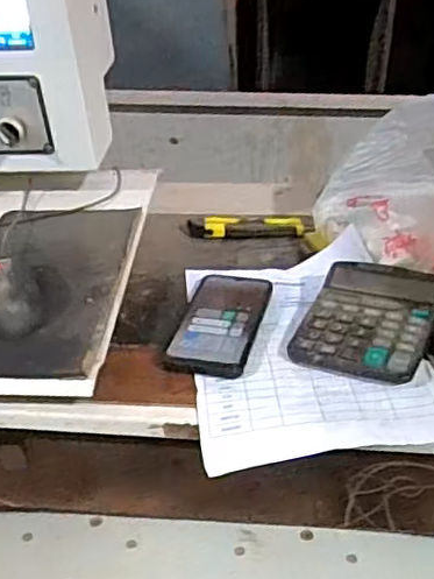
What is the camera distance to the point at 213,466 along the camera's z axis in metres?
0.551

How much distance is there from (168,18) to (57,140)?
0.892 meters

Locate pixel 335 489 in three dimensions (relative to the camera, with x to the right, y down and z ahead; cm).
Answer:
(29.0, 48.9, 166.7)

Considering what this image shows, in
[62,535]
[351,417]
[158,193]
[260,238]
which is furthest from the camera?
[158,193]

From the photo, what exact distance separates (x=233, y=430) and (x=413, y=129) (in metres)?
0.365

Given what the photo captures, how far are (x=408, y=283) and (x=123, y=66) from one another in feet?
3.536

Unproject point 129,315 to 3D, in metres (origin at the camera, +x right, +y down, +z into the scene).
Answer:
(-0.089, 0.027, 0.720)

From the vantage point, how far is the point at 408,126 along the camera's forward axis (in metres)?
0.730

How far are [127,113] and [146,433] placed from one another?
0.859 m

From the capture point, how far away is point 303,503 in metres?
1.675

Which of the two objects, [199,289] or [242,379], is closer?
[242,379]

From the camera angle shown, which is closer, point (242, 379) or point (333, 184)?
point (242, 379)

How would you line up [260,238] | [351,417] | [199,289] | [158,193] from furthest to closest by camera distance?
[158,193]
[260,238]
[199,289]
[351,417]

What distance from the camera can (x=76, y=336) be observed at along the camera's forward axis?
613 mm

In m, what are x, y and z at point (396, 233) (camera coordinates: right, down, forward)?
(0.177, -0.053, 0.700)

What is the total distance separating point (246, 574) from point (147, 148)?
938 millimetres

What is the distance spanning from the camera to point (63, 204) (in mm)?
794

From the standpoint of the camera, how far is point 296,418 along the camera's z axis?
0.574m

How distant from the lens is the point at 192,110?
1.315 meters

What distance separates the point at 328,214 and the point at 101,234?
252 mm

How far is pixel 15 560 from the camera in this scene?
2.004 feet

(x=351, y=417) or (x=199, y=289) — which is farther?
(x=199, y=289)

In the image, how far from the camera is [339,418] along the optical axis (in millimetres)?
573
